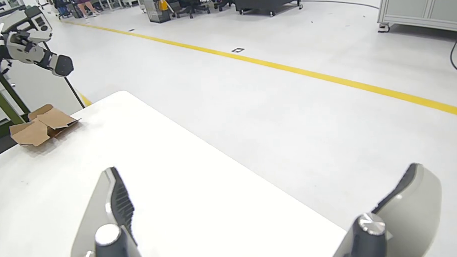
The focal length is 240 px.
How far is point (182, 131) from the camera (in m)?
0.565
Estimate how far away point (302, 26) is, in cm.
285.9
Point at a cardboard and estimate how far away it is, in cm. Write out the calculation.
Pixel: (48, 121)
Edge pixels: (16, 142), (62, 112)
Size in the image = √((62 - 16)² + (142 - 112)²) = 55 px
Actual size ≈ 13.4 cm
Depth = focal length × actual size / size in the image = 240 × 13.4 / 55 = 58.5 cm
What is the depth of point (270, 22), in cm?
308.9
